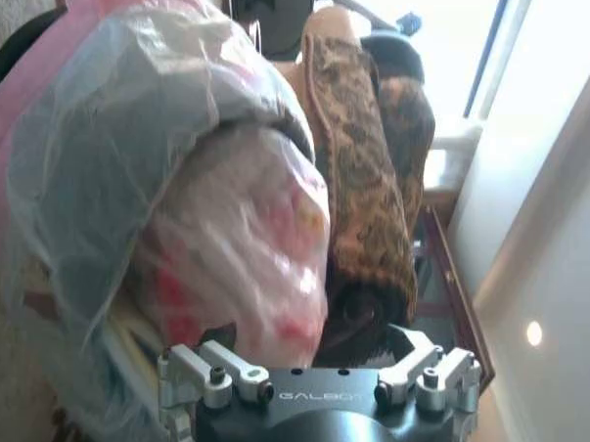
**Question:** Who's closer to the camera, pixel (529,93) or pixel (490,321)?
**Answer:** It looks like pixel (529,93) is nearer.

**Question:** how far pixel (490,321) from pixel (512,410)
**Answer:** 0.60 metres or so.

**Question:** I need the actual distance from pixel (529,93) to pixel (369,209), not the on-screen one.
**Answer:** It's about 2.61 metres.

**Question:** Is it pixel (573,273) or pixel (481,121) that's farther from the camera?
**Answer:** The farther one is pixel (481,121).

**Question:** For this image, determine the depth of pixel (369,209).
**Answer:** 0.55 metres from the camera.

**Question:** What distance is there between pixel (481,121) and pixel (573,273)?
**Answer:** ~1.44 metres

